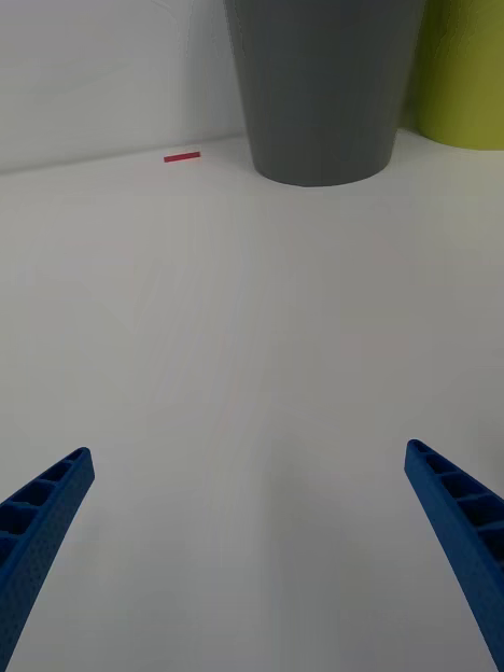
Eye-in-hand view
[request] The gray bin @ [320, 85] or the spot at [425, 282], farther from camera?
[reply] gray bin @ [320, 85]
[request] Between the spot at [379, 37] and the gray bin @ [320, 85], how far is it? (in meters) Just the number.
[reply] 0.057
[request] Measure how far the spot at [133, 165] and the spot at [117, 409] are from each other. (in meters) Just the number.
[reply] 0.391
[request] From where this photo was taken, how far away is the spot at [87, 206]? (in meters) Just the number.
[reply] 0.454
[request] how far away is the spot at [322, 239] from the camera in this shot
(in meters) Just the number.
[reply] 0.359
[request] For this image, determine the depth of the spot at [117, 409]. (in meters) Just the number.
[reply] 0.242
[request] From the spot at [368, 553], how far is the spot at [322, 239]? (in meters) Just the number.
[reply] 0.256
[request] If you measured from the camera, would the spot at [133, 165] or the spot at [368, 553] be closer?
[reply] spot at [368, 553]
